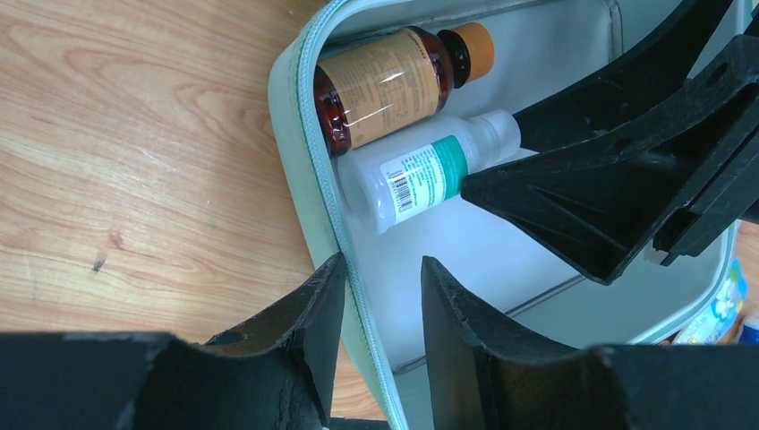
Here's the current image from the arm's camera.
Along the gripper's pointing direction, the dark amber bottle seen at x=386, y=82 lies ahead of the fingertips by 2.9 inches.
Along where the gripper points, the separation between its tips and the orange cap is 4.4 inches.
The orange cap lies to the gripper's right.
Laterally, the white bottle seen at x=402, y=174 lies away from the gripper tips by 0.3 inches to the right.
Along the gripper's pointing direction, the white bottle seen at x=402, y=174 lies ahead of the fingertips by 2.0 inches.
